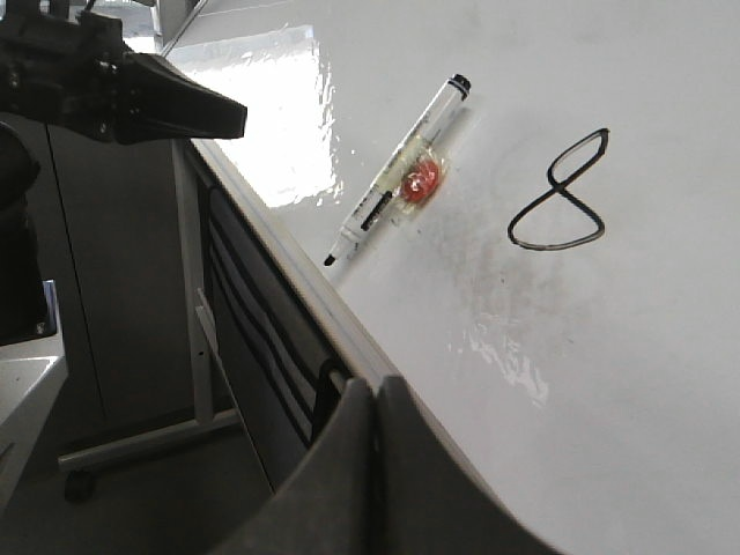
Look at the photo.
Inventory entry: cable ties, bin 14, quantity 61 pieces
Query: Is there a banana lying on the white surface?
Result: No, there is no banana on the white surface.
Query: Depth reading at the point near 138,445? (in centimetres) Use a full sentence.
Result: The z-distance from the camera to the point near 138,445 is 126.4 cm.
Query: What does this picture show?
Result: It shows a white tabletop with a marker, a small clear-wrapped red item and a thin dark loop on it, with dark gripper parts in view.
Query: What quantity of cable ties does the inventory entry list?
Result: The entry lists 61 pieces.
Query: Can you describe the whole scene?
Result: A white, glossy tabletop fills the right side of the tilted view, with a marker, a red item in clear wrapping and a dark twisted loop resting on it. Dark gripper parts show at the upper left and along the bottom. Beyond the table's edge, a metal frame and a grey floor can be seen.
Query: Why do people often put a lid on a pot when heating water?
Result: A lid traps heat, so the water boils faster.
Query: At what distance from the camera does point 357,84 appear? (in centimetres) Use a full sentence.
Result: Looking through the camera, point 357,84 is about 46.5 cm away.
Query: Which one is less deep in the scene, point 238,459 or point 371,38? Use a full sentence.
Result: Looking at point 238,459 and point 371,38, the camera sits closer to point 371,38.
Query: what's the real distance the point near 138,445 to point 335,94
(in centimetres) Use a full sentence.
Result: The point near 138,445 and point 335,94 are 107.1 cm apart.
